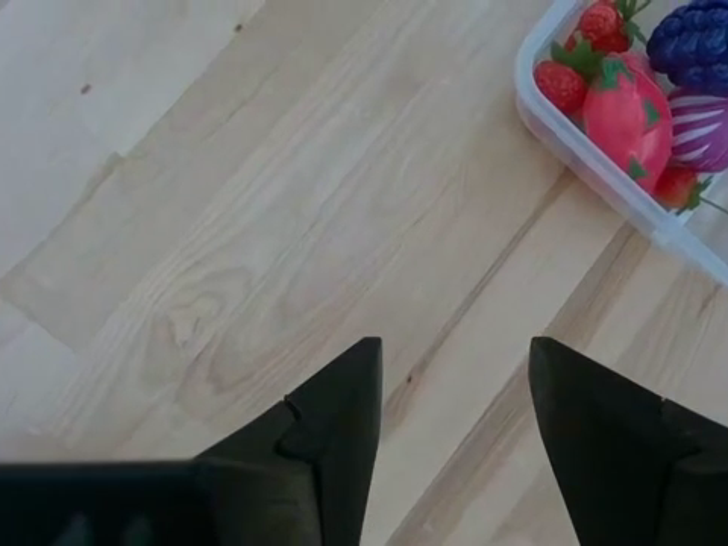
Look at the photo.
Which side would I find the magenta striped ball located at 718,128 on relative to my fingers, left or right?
right
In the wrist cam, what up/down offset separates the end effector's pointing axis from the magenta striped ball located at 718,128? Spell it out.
up: forty-two millimetres
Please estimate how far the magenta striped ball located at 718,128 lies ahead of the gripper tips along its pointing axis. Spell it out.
one hundred sixty-four millimetres
